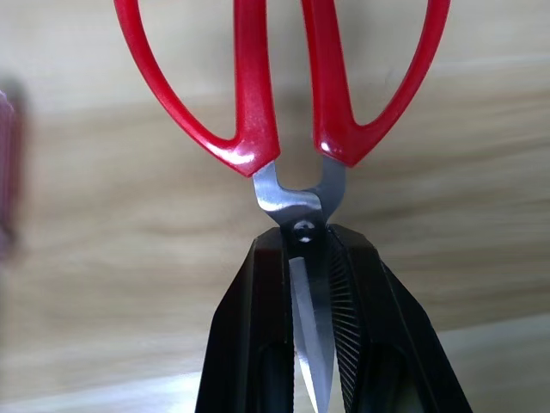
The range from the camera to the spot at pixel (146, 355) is 6 inches.
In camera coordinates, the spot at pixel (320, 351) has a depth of 4 inches.
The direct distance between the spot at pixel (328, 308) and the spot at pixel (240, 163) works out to 2 inches.
